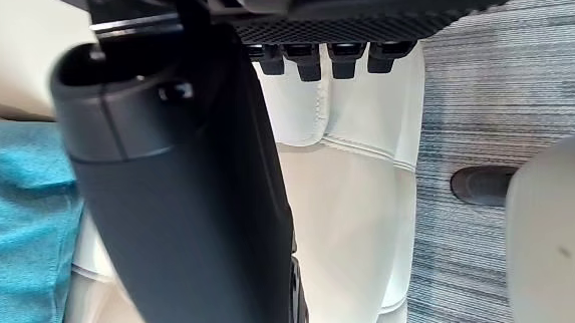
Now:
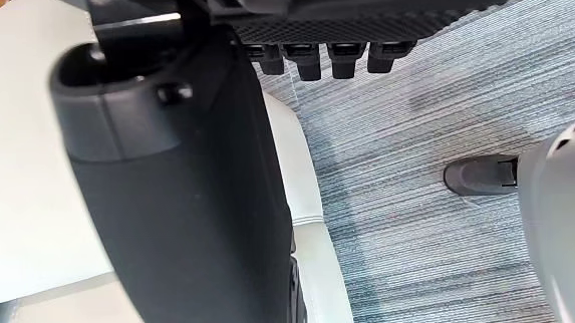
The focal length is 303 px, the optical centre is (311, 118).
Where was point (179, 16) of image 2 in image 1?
on the gripper
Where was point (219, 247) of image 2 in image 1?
on the gripper
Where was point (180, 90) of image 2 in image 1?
on the gripper
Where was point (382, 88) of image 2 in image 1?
[546, 54]
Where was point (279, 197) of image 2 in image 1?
on the gripper
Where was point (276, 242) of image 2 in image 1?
on the gripper
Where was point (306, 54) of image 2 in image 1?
on the gripper
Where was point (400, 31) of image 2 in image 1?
on the gripper
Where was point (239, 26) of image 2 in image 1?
on the gripper
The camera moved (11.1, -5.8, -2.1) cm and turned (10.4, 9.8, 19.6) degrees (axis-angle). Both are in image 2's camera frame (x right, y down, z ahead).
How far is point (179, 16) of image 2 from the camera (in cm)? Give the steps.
Match in image 1: it moves with the camera, so can't triangulate
Depth ≈ 5.3 cm
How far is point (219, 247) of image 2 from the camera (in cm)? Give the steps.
Match in image 1: it moves with the camera, so can't triangulate
Depth ≈ 5.8 cm
